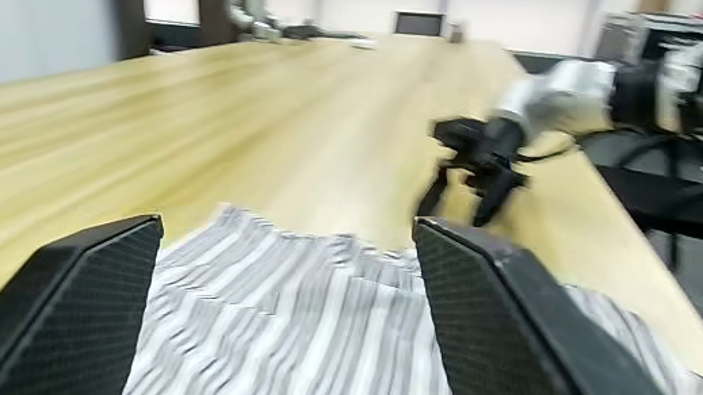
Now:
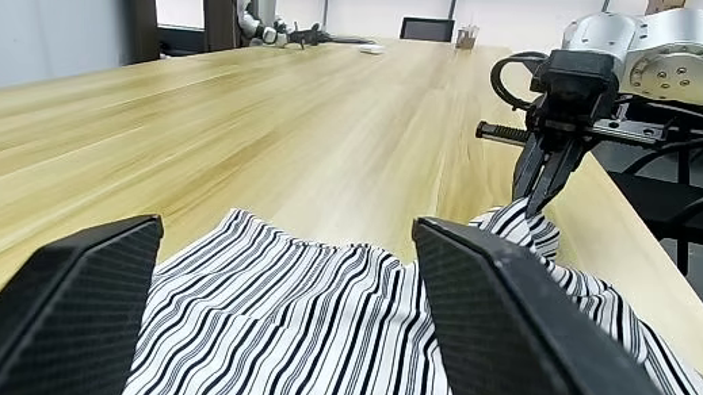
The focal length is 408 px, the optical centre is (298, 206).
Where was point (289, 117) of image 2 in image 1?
[281, 112]
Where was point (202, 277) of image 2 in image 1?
[194, 269]
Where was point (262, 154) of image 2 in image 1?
[254, 149]
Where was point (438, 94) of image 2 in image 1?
[429, 88]
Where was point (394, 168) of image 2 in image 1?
[384, 162]
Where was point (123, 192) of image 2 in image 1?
[118, 188]
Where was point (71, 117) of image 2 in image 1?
[64, 113]
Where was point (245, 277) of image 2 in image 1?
[236, 269]
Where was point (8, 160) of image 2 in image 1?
[3, 157]
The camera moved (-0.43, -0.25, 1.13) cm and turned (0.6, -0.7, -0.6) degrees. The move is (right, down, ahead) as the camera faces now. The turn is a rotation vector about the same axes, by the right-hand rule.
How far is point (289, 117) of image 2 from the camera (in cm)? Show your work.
Same point in image 1: (281, 112)
Lens distortion: small
Corrected for the turn = (281, 112) rotated by (-0.6, 0.7, 0.6) degrees = (287, 116)
Disparity in x = 287 - 289 = -2 px, too small to triangulate
Depth ~ 83.8 cm
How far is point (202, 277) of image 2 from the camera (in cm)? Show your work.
Same point in image 1: (194, 269)
Lens distortion: small
Corrected for the turn = (194, 269) rotated by (-0.6, 0.7, 0.6) degrees = (198, 272)
Disparity in y = 272 - 277 = -5 px, too small to triangulate
Depth ~ 34.1 cm
